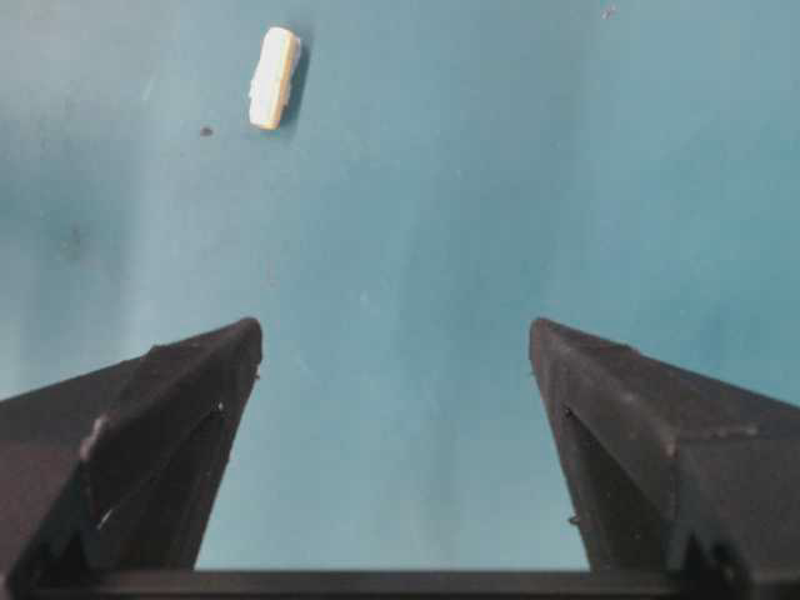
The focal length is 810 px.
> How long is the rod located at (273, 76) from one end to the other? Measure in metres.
Roughly 0.024 metres.
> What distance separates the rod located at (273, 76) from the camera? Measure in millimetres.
198 millimetres from the camera.
